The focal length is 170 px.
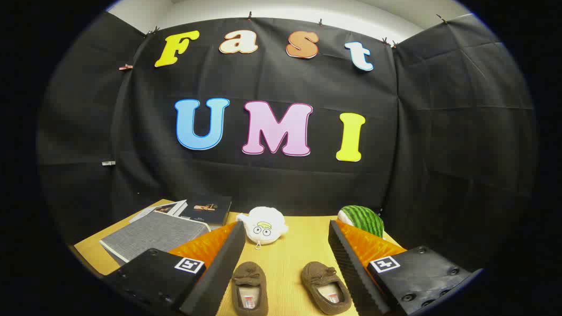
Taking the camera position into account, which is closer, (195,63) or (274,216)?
(274,216)

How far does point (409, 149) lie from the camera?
85.1 centimetres

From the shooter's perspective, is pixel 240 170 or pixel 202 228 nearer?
pixel 202 228

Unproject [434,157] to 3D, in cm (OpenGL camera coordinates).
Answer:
(82.4, -0.6, -66.7)

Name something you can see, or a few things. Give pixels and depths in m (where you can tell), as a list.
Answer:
- wooden table [286,256]: 0.495 m
- grey fabric-covered storage box [153,236]
- green striped watermelon toy [362,219]: 0.505 m
- white plush toy [263,225]: 0.569 m
- dark book [207,210]: 0.590 m

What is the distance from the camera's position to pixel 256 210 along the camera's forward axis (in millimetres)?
646

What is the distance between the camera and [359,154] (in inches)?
37.30

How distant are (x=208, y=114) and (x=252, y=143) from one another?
315 millimetres

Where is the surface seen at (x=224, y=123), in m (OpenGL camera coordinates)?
(-0.307, 0.210, -0.889)

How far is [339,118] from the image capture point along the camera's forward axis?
2.994 ft

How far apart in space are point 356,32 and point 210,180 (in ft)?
4.968

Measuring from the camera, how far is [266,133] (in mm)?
907

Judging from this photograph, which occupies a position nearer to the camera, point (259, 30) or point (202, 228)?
point (202, 228)

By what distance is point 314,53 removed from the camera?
852 mm

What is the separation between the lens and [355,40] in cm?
84.3

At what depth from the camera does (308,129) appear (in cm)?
91.3

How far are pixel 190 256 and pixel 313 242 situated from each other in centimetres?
61.2

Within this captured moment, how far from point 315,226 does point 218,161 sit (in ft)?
2.066
